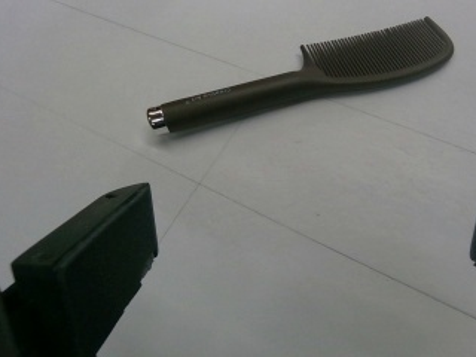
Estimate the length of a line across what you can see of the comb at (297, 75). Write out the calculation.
Real span ≈ 21.6 cm
Opposite edges: (147, 110), (452, 41)
Span in the image = √((452 − 147)² + (110 − 41)²) = 313 px
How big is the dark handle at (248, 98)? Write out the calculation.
Real span ≈ 10.0 cm
Opposite edges: (164, 120), (315, 82)
Span in the image = √((315 − 164)² + (120 − 82)²) = 156 px
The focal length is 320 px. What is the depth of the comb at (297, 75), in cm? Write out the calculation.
Distance = focal length × real span ÷ span in the image = 320 × 21.6 ÷ 313 = 22.1 cm
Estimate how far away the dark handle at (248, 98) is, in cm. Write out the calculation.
Distance = focal length × real span ÷ span in the image = 320 × 10.0 ÷ 156 = 20.5 cm
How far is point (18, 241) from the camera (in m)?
0.189
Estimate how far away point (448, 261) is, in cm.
17.0
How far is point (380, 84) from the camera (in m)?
0.219
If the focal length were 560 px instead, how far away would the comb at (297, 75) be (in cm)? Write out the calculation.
Distance = focal length × real span ÷ span in the image = 560 × 21.6 ÷ 313 = 38.6 cm
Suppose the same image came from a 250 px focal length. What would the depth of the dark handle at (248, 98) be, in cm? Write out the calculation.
Distance = focal length × real span ÷ span in the image = 250 × 10.0 ÷ 156 = 16.0 cm
